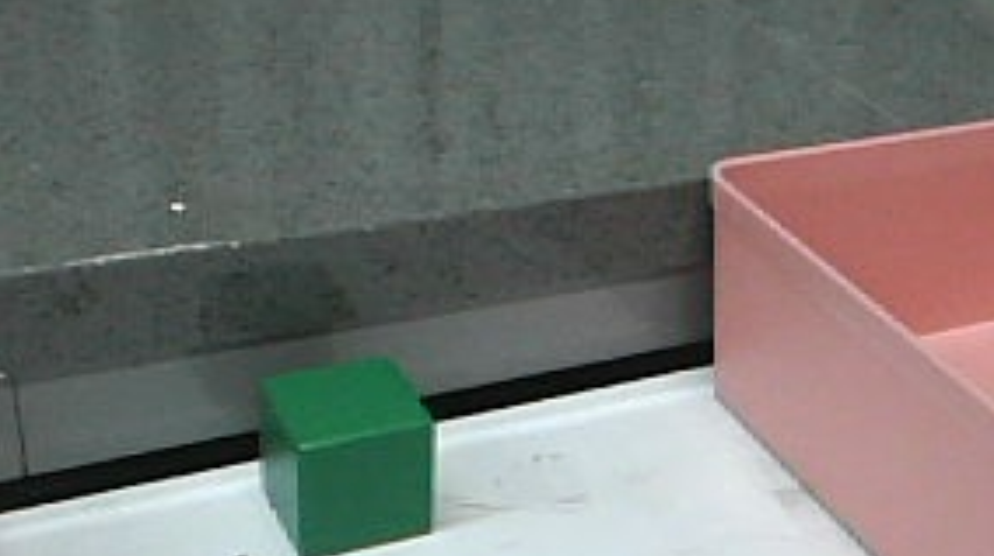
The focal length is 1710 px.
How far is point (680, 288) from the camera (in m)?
0.71
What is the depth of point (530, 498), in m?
0.64
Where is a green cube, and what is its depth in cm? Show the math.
Location: (348, 435)
Opposite edges: (332, 368), (364, 544)
Apparent size = √((364 − 332)² + (544 − 368)²) = 179 px
Physical size ≈ 6.3 cm
Distance = focal length × physical size ÷ apparent size = 1710 × 6.3 ÷ 179 = 60.2 cm
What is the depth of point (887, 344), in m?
0.58
